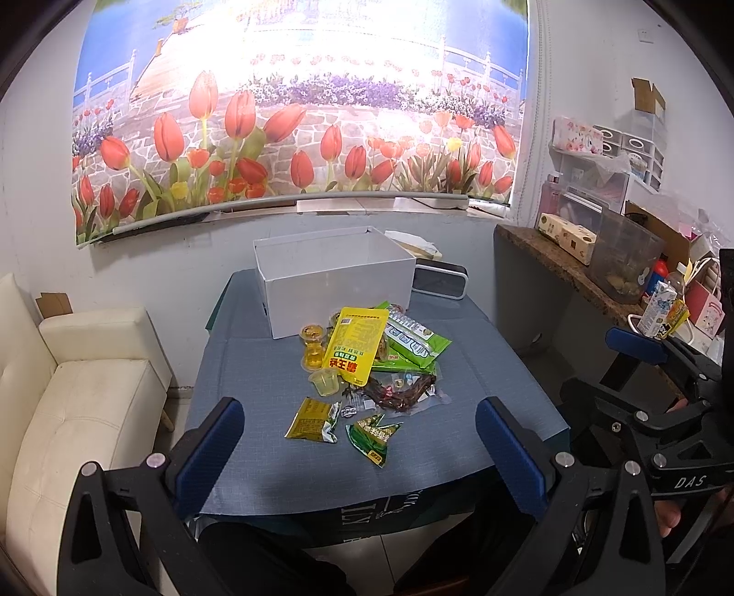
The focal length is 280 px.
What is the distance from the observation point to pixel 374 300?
1.763ft

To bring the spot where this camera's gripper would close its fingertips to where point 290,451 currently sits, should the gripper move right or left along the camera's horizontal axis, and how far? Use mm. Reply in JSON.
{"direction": "left", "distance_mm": 89}

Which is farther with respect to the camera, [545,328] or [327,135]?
[545,328]

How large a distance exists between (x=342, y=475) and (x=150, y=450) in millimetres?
763

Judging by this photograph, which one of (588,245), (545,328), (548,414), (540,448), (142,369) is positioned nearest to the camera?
(540,448)

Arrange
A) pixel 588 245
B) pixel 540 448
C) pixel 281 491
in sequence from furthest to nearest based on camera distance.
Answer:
1. pixel 588 245
2. pixel 281 491
3. pixel 540 448

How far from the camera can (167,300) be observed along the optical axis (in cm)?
76.3

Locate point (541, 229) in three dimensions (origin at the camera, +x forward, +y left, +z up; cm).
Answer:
(82.9, -64.4, 31.7)

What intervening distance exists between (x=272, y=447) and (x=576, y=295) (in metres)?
1.508

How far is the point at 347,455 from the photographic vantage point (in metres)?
0.320

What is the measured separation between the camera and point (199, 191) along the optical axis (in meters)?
0.586

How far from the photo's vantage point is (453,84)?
573mm

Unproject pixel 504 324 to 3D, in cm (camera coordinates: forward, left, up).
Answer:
(117.9, -65.5, -3.5)

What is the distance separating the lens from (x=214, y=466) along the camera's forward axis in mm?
79

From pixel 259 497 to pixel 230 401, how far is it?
0.251m

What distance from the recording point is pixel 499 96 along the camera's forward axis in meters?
0.617

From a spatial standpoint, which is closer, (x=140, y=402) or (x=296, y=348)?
(x=296, y=348)

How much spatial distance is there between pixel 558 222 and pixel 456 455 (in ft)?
2.732

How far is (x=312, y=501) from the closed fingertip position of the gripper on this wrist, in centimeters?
23.0

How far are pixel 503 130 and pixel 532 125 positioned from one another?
12.2 cm

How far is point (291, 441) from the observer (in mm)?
330

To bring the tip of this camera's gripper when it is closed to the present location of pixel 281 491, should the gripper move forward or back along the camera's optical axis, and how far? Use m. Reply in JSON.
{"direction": "forward", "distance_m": 0.144}

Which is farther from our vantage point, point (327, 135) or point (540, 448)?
point (327, 135)

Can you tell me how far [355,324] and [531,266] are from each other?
0.937m

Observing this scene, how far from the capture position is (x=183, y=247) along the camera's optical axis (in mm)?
690

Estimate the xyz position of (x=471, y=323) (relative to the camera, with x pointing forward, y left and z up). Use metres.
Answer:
(0.565, -0.232, -0.013)

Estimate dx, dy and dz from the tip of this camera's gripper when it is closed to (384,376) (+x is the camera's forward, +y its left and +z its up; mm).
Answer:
(303, -35, -58)
